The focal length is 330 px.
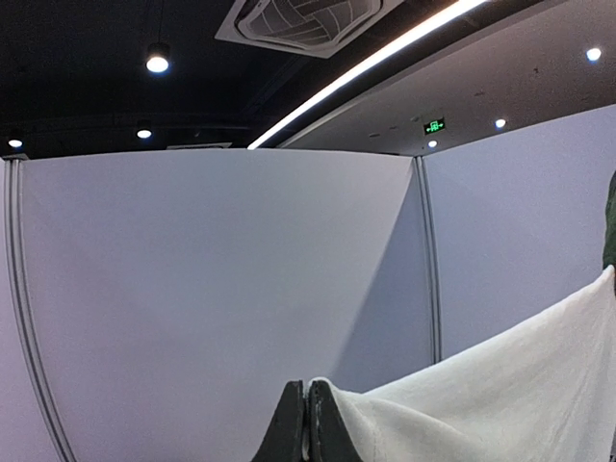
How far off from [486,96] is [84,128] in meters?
4.076

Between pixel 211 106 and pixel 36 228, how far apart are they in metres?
3.382

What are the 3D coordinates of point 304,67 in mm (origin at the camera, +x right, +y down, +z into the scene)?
(-9, -1615, 3083)

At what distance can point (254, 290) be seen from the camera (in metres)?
0.772

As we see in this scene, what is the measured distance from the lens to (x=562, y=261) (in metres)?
0.698

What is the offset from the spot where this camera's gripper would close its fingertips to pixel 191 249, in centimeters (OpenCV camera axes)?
(-25.7, 0.0, 61.1)

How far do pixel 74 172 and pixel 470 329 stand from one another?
4.012ft

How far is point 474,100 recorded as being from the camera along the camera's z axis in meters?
2.678

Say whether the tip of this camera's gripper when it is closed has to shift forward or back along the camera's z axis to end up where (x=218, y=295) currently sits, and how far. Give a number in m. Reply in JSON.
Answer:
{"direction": "forward", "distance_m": 0.633}

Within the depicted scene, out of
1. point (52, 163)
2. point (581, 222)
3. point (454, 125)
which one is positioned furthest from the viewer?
point (454, 125)

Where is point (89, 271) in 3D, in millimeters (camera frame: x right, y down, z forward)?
(-455, 96, 582)

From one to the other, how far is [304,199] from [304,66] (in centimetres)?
271.1

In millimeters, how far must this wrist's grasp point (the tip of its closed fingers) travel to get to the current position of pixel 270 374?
758

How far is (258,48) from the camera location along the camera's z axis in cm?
269.7

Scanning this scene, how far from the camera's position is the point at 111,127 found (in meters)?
3.063

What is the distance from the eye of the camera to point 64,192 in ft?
1.847

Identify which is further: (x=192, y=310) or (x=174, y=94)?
(x=174, y=94)

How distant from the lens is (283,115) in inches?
137.36

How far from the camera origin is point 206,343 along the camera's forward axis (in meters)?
0.700

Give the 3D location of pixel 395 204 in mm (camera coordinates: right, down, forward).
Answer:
(291, -70, 1037)

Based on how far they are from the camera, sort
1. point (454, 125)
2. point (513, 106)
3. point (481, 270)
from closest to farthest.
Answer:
1. point (481, 270)
2. point (513, 106)
3. point (454, 125)

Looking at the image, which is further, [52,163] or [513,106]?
[513,106]

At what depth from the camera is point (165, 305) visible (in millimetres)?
662

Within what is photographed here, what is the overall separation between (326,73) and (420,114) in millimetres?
1081

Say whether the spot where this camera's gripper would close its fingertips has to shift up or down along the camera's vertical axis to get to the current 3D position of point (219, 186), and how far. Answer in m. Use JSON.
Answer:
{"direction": "up", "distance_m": 0.146}

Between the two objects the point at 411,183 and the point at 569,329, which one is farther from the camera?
the point at 411,183

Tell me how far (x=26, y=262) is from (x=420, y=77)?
9.245 feet
